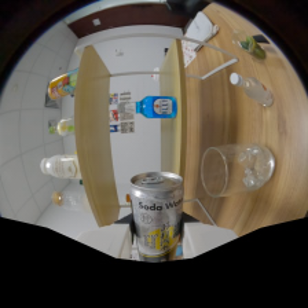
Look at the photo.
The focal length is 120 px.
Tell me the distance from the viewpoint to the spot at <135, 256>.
Roughly 757 millimeters from the viewpoint.
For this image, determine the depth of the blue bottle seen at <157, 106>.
Looks like 178 millimeters.
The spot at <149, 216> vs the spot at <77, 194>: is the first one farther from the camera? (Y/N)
N
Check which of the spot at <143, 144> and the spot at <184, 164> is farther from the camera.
The spot at <143, 144> lies farther out.
